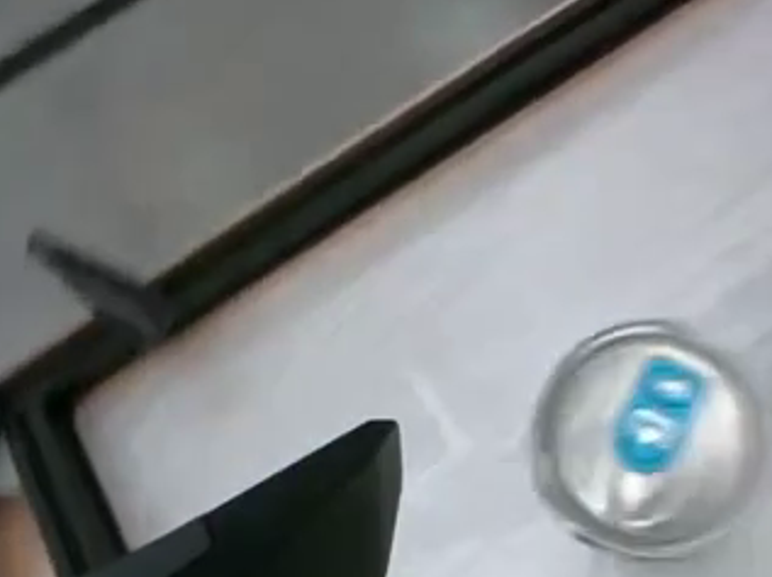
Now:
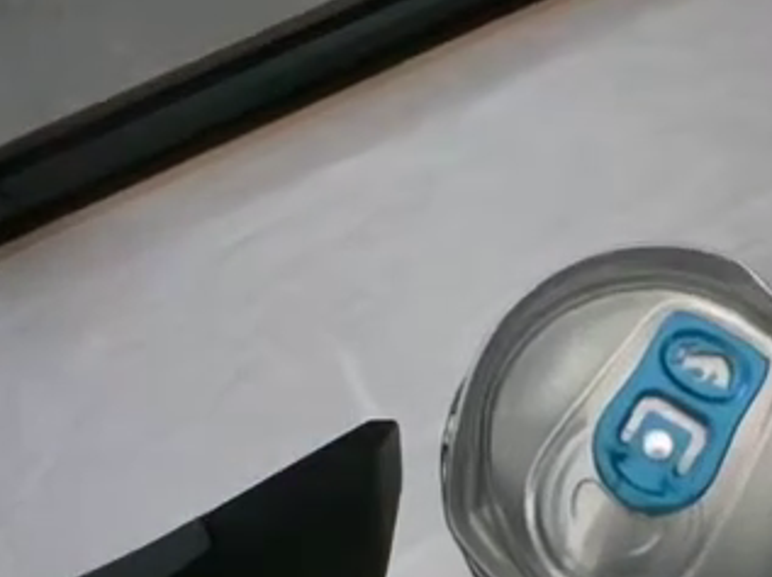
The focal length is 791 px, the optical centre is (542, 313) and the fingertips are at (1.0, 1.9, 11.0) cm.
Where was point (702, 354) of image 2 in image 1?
[668, 379]
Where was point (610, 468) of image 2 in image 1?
[624, 452]
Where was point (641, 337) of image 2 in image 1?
[635, 374]
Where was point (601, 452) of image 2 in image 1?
[619, 443]
